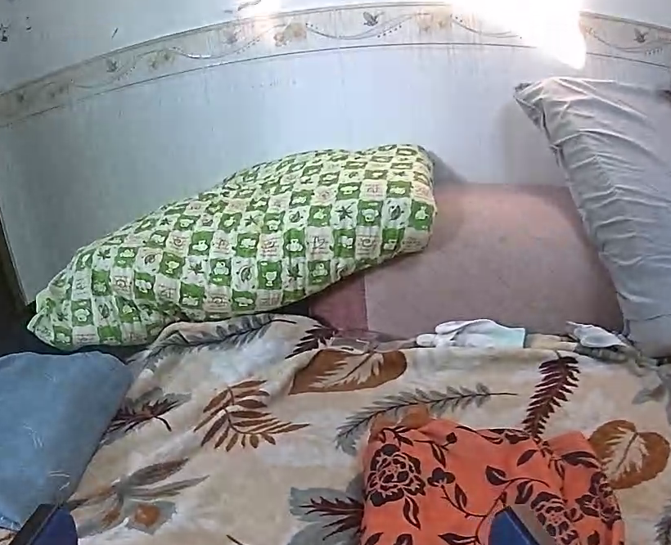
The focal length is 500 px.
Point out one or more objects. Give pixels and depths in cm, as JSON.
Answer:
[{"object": "leaf-print blanket", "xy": [200, 541], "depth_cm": 41.8}]

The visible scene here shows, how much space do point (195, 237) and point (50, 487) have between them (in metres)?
0.437

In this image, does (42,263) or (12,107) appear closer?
(12,107)

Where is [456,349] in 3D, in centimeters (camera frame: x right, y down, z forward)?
(18.2, 11.0, 73.4)

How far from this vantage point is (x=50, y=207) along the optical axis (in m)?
1.175

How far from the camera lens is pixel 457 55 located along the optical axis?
963 millimetres

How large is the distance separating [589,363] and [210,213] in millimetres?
644

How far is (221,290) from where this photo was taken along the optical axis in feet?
2.430

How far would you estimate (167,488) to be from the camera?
49.3 cm

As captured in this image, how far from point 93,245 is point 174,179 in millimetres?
395

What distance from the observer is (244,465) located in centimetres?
53.4

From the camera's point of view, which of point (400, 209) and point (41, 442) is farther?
point (400, 209)

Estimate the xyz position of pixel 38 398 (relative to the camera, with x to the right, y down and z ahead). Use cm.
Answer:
(-39.4, 15.5, 56.8)

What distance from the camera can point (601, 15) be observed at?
0.879 meters

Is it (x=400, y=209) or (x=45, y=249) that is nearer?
(x=400, y=209)

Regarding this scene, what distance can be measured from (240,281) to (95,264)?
0.772 ft

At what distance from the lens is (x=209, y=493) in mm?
486

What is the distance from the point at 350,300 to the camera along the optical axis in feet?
2.712
